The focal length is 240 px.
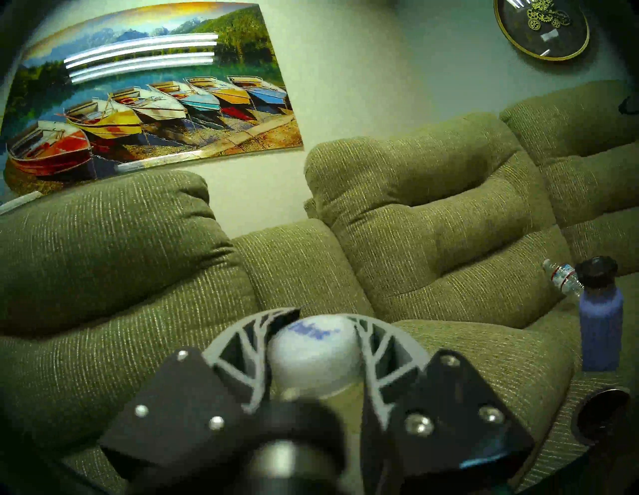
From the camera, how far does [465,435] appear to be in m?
0.049

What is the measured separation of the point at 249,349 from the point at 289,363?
16mm

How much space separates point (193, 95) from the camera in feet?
2.696

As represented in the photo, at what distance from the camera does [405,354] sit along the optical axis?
0.086 meters

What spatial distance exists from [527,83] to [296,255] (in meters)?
1.525

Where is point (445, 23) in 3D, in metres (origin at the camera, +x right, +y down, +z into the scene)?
(0.819, -1.425, 1.236)

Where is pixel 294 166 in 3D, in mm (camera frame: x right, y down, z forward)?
(-92, -330, 988)

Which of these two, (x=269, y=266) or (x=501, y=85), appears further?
(x=501, y=85)

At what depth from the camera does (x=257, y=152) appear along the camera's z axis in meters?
0.921

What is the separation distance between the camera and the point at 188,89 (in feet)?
2.665

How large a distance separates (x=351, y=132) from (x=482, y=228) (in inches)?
30.92

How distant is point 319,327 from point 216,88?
1.073 meters

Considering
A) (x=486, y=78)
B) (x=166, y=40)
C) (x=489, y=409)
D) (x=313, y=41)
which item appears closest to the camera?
(x=489, y=409)

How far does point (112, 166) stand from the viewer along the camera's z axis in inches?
27.04

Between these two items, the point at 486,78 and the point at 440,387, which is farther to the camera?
the point at 486,78

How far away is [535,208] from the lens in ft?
1.983

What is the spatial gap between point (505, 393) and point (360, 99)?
4.389ft

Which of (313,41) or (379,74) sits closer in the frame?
(313,41)

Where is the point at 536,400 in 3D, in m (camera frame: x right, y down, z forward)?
(0.235, 0.166, 0.200)

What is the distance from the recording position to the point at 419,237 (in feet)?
1.938

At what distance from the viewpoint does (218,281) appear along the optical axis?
1.407 ft

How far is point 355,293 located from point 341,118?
888 millimetres

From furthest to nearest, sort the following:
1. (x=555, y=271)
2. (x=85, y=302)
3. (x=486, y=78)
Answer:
1. (x=486, y=78)
2. (x=555, y=271)
3. (x=85, y=302)
